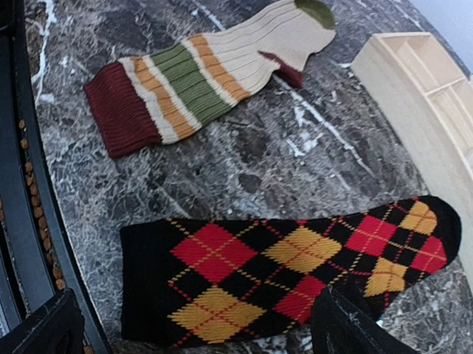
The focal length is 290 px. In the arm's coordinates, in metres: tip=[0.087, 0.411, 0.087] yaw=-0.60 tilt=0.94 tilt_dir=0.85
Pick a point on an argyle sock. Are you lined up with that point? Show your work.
Argyle sock: pixel (206, 282)
Where the gripper would land, going straight down: (178, 316)
Error right in the picture ~ 0.018 m
Error up in the picture ~ 0.020 m
Picture right, in the arm's axes = (cos(yaw), sin(yaw)) = (cos(-0.60), sin(-0.60)) = (0.825, -0.565)
Picture up, in the arm's axes = (-sin(yaw), cos(yaw)) = (0.565, 0.825)
Move = error right * picture right + error up * picture up = 0.018 * (0.825, -0.565) + 0.020 * (0.565, 0.825) = (0.026, 0.006) m
Goal = tip + move = (0.087, 0.411) + (0.026, 0.006) = (0.113, 0.417) m
Distance to move = sqrt(0.026**2 + 0.006**2) = 0.027 m
Lined up (within 0.02 m)? 0.027 >= 0.02, so no
